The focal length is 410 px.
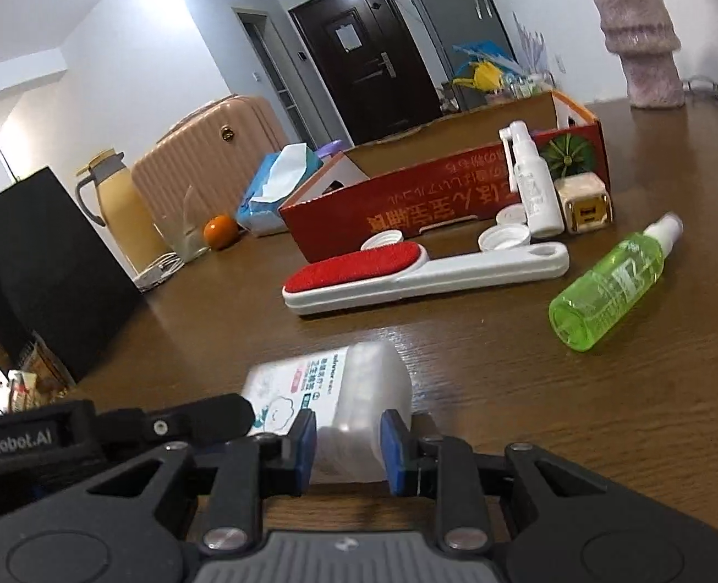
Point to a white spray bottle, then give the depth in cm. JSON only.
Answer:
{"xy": [534, 183], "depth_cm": 28.6}

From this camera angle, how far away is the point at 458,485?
72mm

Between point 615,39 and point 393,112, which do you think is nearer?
point 615,39

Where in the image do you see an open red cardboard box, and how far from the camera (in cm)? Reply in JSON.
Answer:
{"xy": [401, 205], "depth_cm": 38.4}

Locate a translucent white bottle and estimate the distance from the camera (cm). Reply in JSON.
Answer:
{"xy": [346, 381], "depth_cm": 15.5}

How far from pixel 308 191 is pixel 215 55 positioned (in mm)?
2815

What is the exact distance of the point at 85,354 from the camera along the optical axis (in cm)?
51.6

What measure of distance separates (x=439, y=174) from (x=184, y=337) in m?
0.325

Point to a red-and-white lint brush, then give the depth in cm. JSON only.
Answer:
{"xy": [362, 271], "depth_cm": 31.6}

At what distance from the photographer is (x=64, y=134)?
2934 millimetres

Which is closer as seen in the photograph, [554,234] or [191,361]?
[554,234]

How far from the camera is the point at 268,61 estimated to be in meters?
3.558

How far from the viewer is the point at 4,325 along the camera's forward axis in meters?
0.450

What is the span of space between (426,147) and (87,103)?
3613mm

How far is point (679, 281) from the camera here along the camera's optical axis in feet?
0.653

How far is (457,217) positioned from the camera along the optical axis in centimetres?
37.7

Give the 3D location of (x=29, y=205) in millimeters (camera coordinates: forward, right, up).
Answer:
(504, -540, 155)

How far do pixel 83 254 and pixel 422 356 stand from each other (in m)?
0.629

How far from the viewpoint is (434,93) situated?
4.345m

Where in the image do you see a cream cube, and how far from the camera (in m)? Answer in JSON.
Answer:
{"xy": [586, 203], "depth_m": 0.274}

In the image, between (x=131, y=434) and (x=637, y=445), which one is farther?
(x=637, y=445)

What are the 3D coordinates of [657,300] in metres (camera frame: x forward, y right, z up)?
(0.197, 0.178, -0.001)

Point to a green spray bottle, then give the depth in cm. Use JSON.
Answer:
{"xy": [606, 293], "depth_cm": 18.5}
